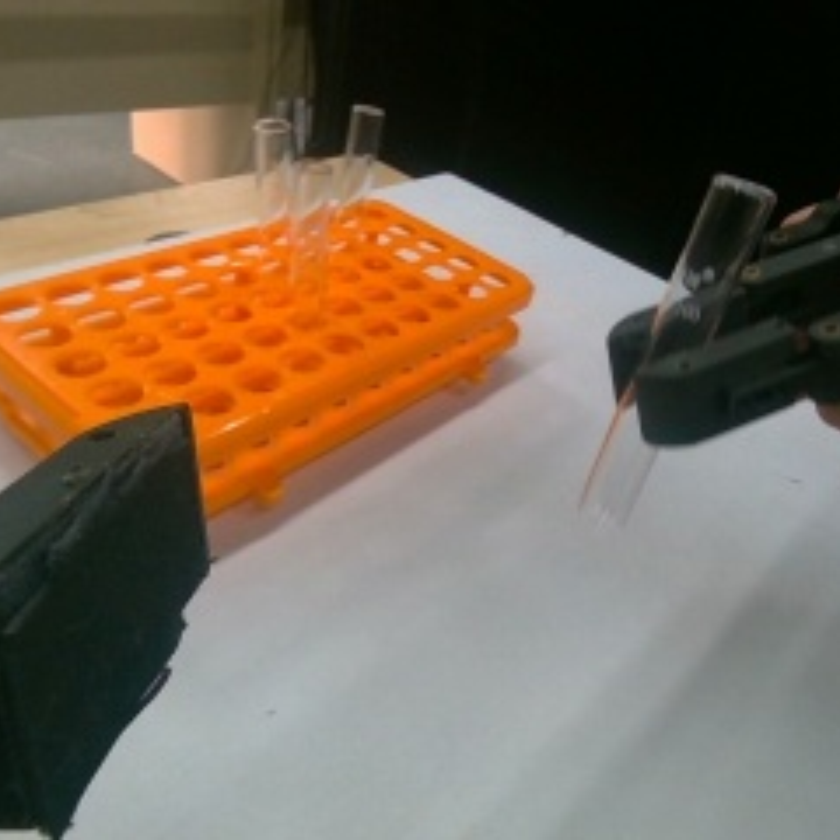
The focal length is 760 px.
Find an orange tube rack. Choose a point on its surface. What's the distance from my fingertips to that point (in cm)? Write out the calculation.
Where the fingertips would meet: at (553, 432), depth ≈ 11.2 cm
Orange tube rack: at (173, 323), depth ≈ 31.0 cm
Ahead = object depth - fingertip depth = 31.0 - 11.2 = 19.8 cm
Right of the fingertips ≈ -13.8 cm
Down from the fingertips ≈ -4.1 cm
Distance = sqrt(ahead^2 + right^2 + down^2) = sqrt(19.8^2 + (-13.8)^2 + (-4.1)^2) = 24.5 cm
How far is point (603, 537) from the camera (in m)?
0.33
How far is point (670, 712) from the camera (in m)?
0.27
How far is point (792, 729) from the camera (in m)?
0.27
